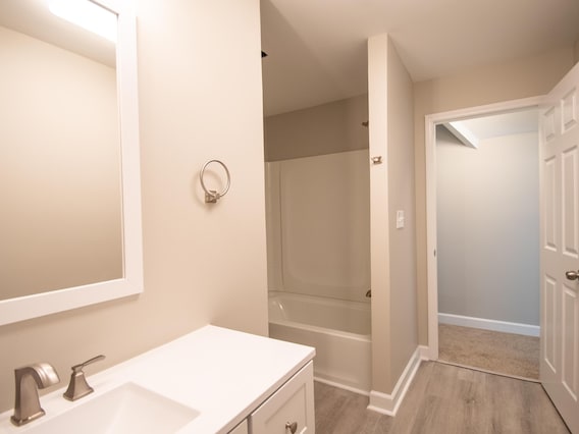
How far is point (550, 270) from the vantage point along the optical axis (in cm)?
206

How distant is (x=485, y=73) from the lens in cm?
249

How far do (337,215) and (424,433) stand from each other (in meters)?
1.85

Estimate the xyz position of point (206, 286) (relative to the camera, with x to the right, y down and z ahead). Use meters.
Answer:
(-0.33, 0.28, 1.23)

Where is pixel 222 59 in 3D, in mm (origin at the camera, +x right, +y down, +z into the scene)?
(-287, -679, 1321)

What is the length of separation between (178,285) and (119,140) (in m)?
0.53

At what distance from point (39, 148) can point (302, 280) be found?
279 centimetres

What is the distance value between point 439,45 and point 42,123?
241cm

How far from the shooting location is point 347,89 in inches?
114

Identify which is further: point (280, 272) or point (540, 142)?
point (280, 272)

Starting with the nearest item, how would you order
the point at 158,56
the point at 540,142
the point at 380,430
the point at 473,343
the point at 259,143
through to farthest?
the point at 158,56
the point at 259,143
the point at 380,430
the point at 540,142
the point at 473,343

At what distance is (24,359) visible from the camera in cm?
73

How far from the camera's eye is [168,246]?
3.58ft

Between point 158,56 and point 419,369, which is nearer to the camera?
point 158,56

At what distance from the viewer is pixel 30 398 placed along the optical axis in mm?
678

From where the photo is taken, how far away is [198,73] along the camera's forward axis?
1212 mm

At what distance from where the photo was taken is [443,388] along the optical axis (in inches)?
89.8

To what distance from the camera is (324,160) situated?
123 inches

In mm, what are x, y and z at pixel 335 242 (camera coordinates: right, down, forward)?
(474, 265, 3101)

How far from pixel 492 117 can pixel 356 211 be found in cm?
165

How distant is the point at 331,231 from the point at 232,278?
1889 mm

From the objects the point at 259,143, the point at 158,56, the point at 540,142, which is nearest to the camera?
the point at 158,56
